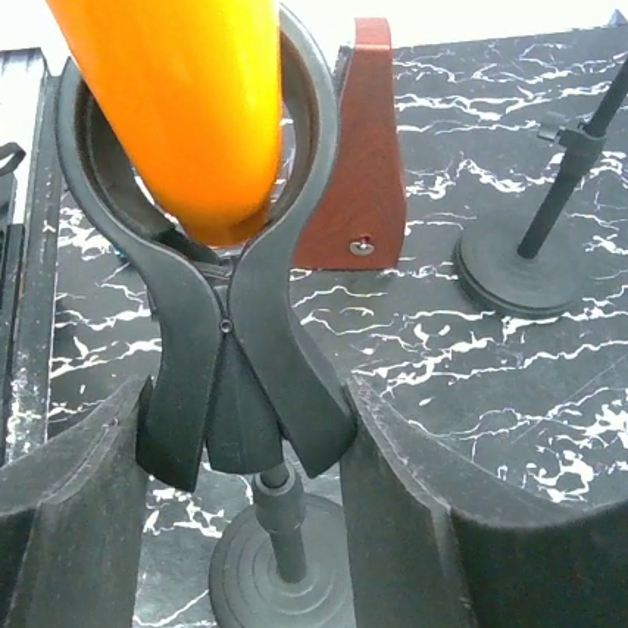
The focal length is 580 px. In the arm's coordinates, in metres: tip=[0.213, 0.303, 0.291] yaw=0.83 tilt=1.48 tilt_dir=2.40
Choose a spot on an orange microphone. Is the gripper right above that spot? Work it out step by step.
Orange microphone: at (172, 37)
Where the gripper would land: (248, 391)
Error right in the picture ≈ -0.009 m
Error up in the picture ≈ 0.007 m
Picture right, in the arm's axes = (cos(yaw), sin(yaw)) = (cos(0.83), sin(0.83)) = (0.675, 0.738)
Picture up, in the arm's axes = (-sin(yaw), cos(yaw)) = (-0.738, 0.675)
Move = error right * picture right + error up * picture up = -0.009 * (0.675, 0.738) + 0.007 * (-0.738, 0.675) = (-0.011, -0.002) m
Goal = tip + move = (0.213, 0.303) + (-0.011, -0.002) = (0.202, 0.301) m
Distance to move = sqrt((-0.011)^2 + (-0.002)^2) = 0.011 m
Lined up (within 0.02 m)? 0.011 < 0.02, so yes
